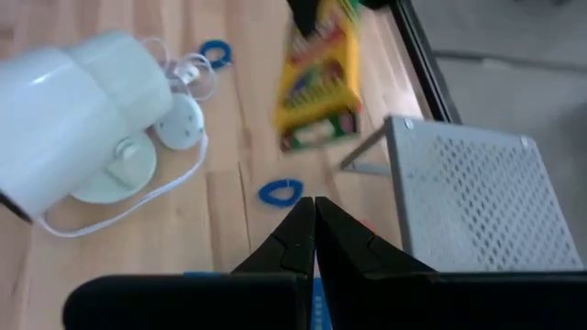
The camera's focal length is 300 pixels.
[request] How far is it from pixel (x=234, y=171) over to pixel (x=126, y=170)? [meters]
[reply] 0.125
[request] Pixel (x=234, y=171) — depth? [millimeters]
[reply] 393
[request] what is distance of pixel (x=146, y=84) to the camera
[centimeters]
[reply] 25.9
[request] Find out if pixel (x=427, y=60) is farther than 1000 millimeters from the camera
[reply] no
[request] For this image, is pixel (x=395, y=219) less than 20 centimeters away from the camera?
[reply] no
